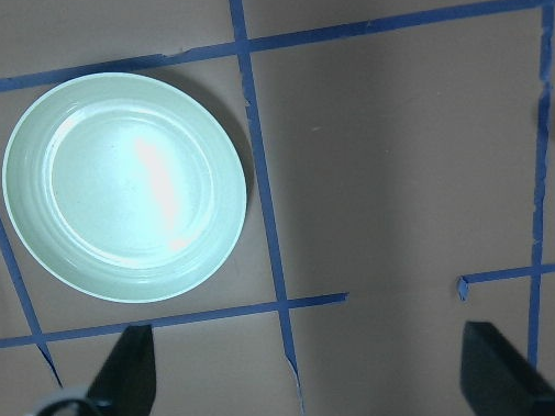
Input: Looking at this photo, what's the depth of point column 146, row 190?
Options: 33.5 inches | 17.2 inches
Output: 17.2 inches
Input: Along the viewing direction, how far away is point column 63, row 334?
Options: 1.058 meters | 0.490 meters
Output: 0.490 meters
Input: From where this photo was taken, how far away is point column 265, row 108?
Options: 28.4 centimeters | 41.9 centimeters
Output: 41.9 centimeters
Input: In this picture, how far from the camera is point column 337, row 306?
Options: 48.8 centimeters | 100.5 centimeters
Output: 48.8 centimeters
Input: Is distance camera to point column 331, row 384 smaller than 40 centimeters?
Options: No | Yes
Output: No
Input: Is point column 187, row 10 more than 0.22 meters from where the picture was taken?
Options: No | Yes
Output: Yes
